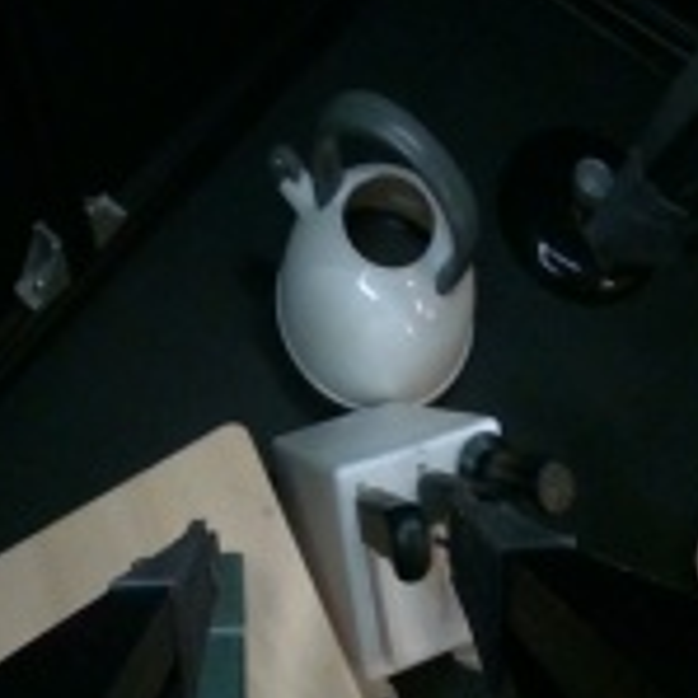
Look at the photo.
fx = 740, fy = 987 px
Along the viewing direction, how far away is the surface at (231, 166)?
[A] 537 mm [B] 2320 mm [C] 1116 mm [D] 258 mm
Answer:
A
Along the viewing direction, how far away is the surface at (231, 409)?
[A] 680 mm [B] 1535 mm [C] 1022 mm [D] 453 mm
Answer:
D
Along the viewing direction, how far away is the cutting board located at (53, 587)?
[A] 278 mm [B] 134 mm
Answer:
A
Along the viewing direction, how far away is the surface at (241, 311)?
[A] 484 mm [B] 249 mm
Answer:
A
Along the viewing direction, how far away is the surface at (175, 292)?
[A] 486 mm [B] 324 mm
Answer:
A
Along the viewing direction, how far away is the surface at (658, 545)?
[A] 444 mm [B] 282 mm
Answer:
A
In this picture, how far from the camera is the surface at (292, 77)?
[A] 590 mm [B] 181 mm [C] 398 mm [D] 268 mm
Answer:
A
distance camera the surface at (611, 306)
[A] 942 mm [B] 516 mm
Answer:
B
